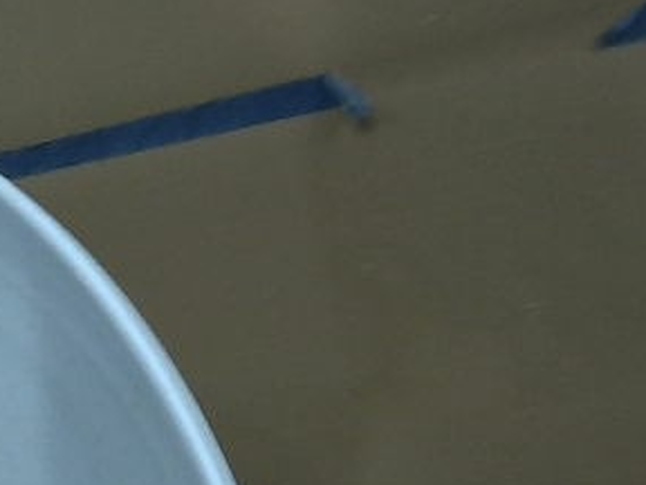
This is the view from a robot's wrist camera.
[request] what is distance of the spot at pixel [411, 277] to the camera
Answer in centimetres. Roughly is fine.
[reply] 28
[request] How far away does the spot at pixel [409, 57] sit from the point where this was shot? Answer in centimetres. Roughly is fine.
[reply] 28
[request] Can you tell how far the spot at pixel [532, 295] is from the camera? Answer in centimetres. Roughly is fine.
[reply] 27
